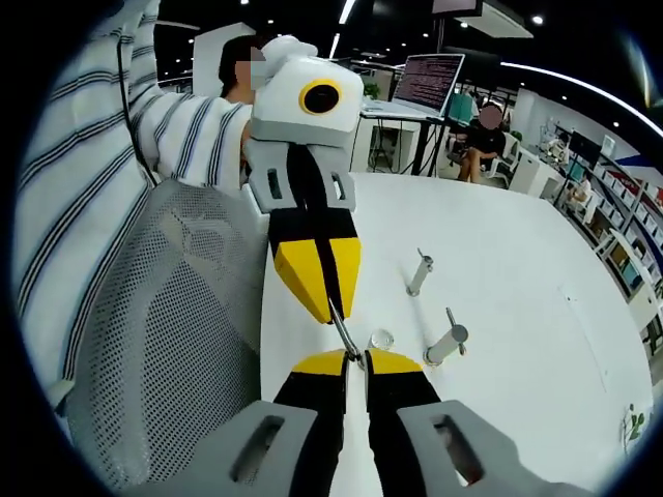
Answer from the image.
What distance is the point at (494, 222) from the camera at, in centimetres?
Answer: 45.4 centimetres
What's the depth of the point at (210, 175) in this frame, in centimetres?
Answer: 18.7 centimetres
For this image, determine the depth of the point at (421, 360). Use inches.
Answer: 8.4 inches
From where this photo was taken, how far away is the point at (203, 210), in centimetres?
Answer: 22.7 centimetres
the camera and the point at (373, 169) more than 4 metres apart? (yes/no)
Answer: no
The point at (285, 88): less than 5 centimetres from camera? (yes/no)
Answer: no
